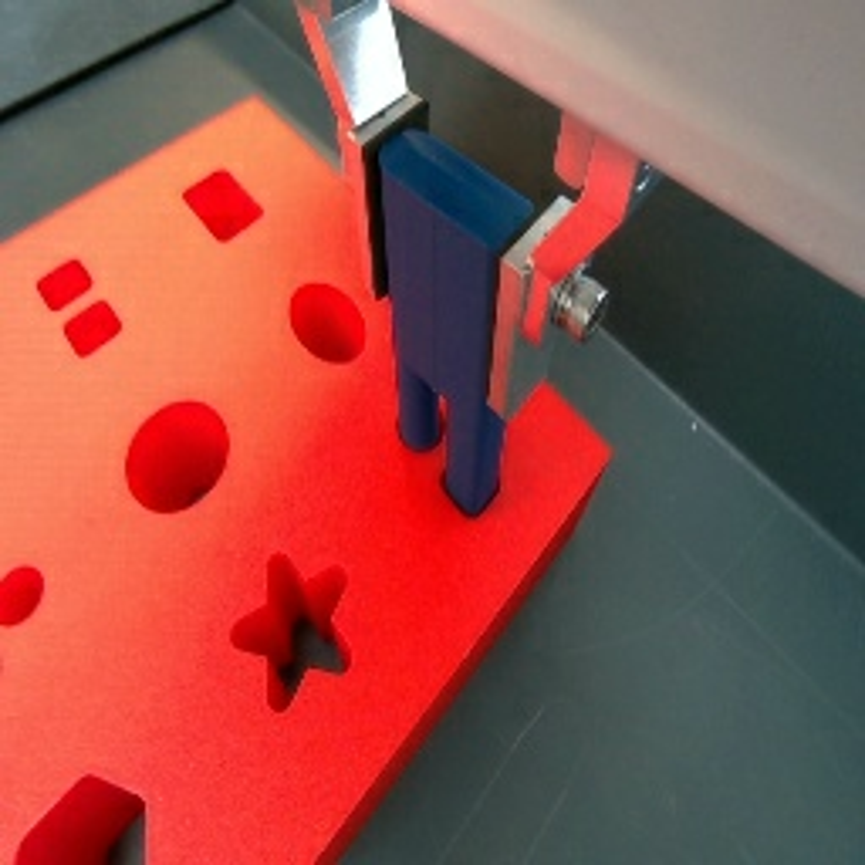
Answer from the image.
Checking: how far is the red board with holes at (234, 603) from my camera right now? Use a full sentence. The depth at the red board with holes at (234, 603) is 16.6 cm.
